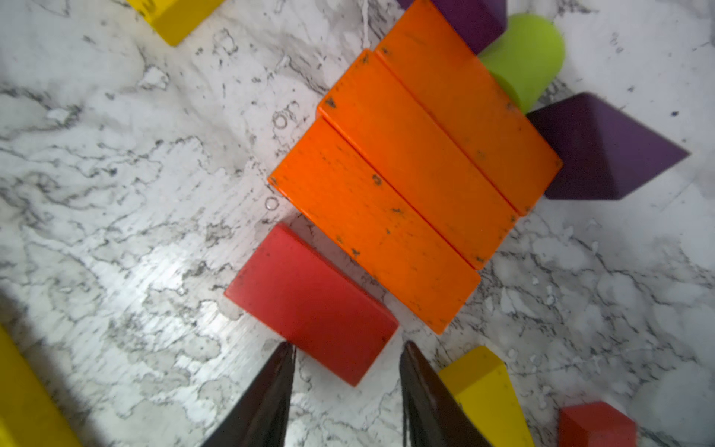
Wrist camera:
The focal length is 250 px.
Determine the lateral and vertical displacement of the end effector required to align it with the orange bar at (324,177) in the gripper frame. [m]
left by 0.010 metres, up by 0.060 metres
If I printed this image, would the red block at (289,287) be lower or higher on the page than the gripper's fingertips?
higher
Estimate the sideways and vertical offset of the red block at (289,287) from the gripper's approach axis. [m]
left by 0.022 metres, up by 0.028 metres
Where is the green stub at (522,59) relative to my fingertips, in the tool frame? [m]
right by 0.067 metres, up by 0.096 metres, forward by 0.052 metres
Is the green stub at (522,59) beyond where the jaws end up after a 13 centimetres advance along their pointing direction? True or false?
false
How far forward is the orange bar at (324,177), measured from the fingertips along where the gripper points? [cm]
2.4 centimetres
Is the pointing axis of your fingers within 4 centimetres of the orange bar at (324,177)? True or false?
false
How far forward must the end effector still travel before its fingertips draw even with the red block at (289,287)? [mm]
6 millimetres
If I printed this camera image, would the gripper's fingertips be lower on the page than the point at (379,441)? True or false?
false
